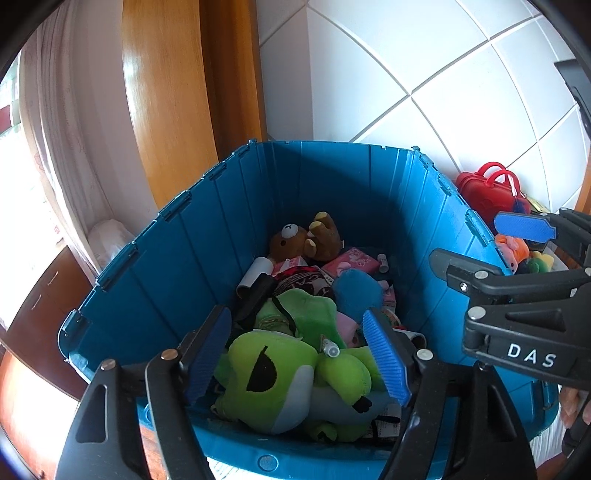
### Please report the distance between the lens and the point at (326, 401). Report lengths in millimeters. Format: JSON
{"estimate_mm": 200}

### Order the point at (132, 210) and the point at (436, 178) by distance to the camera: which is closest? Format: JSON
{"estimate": "point at (436, 178)"}

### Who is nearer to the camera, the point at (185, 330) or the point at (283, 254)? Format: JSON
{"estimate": "point at (185, 330)"}

